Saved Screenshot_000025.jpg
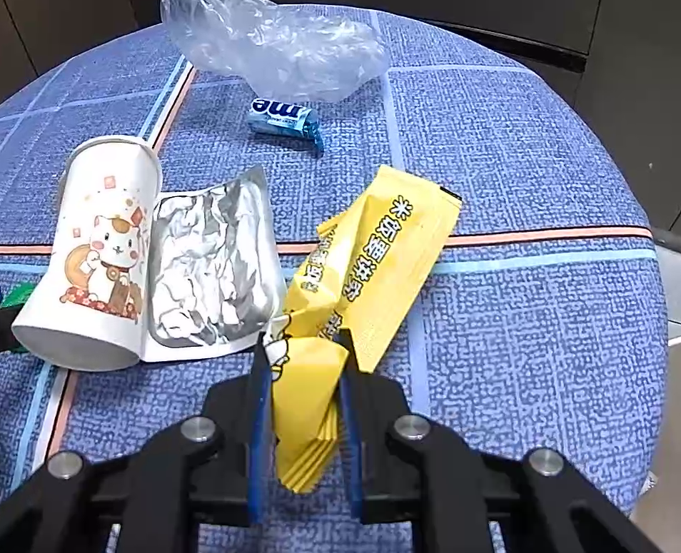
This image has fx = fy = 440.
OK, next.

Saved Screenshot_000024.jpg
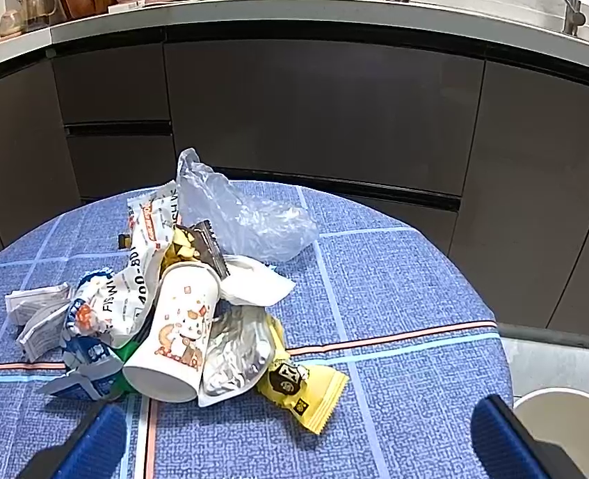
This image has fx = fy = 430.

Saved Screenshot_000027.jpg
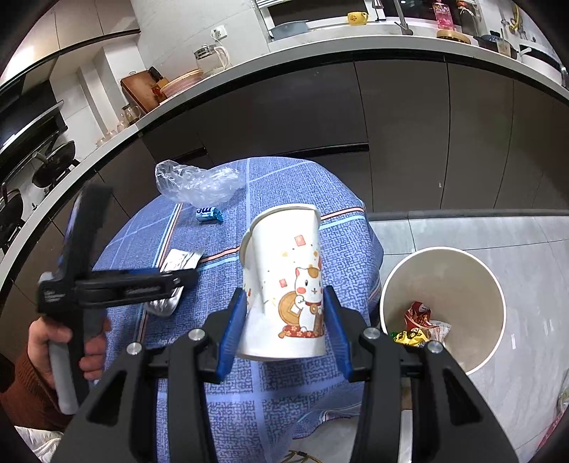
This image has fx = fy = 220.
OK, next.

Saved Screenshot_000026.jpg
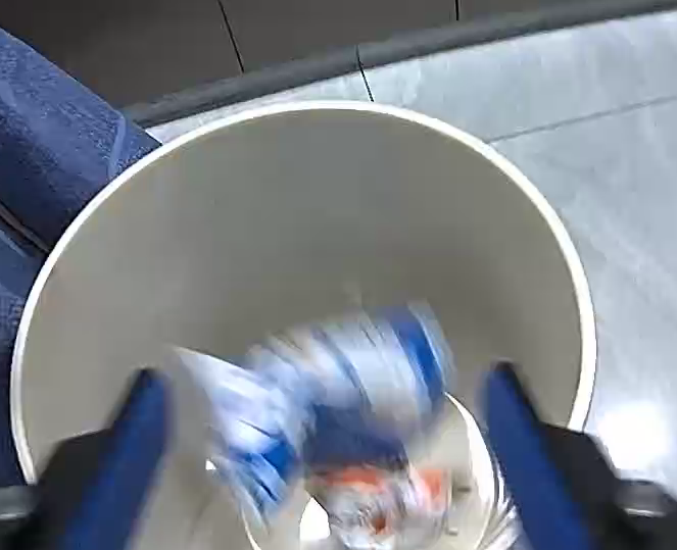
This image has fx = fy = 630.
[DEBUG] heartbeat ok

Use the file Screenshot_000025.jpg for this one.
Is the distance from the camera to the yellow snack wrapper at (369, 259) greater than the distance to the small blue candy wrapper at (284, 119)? Nope
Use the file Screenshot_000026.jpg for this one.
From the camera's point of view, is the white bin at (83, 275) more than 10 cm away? Yep
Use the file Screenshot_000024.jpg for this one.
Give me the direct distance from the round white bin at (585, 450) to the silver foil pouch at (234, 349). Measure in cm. They're about 42.9 cm apart.
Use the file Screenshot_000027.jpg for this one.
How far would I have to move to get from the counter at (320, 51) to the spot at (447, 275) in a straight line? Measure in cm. I get 69.9 cm.
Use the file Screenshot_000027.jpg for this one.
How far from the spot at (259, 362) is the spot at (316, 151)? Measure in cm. Just about 78.4 cm.
